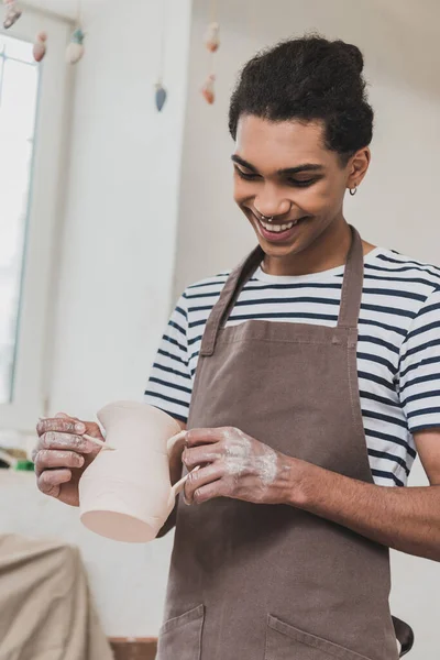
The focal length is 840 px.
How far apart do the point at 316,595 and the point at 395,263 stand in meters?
0.46

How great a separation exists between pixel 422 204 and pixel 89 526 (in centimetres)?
169

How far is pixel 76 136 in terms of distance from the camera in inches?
97.4

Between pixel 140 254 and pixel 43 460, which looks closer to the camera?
pixel 43 460

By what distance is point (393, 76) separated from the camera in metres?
2.41

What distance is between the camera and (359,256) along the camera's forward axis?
1174 millimetres

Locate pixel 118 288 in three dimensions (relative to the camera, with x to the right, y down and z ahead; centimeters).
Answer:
(-26, -11, 218)

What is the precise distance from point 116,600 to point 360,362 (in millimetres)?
1139

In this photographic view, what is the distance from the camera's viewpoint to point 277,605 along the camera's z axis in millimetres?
1065

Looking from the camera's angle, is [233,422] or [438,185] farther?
[438,185]

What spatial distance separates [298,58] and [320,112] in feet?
0.28

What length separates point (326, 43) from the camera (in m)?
1.16

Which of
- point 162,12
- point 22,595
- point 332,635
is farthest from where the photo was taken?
point 162,12

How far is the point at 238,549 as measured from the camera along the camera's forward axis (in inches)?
43.7

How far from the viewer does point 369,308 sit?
3.69ft

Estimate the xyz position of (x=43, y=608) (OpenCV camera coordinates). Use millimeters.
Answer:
(-380, 600, 1814)

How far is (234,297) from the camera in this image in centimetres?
127

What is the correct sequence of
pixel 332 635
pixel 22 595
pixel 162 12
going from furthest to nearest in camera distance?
pixel 162 12 > pixel 22 595 > pixel 332 635

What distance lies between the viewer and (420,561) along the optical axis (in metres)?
2.28

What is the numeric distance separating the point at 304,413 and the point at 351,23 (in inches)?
61.8

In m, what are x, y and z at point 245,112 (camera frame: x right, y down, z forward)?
(0.03, -0.29, 1.14)

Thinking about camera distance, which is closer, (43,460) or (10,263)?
(43,460)

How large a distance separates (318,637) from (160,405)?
43 cm
